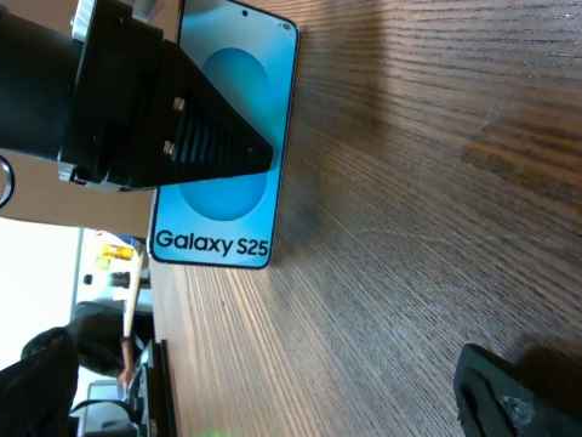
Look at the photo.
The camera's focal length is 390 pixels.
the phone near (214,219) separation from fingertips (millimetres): 128
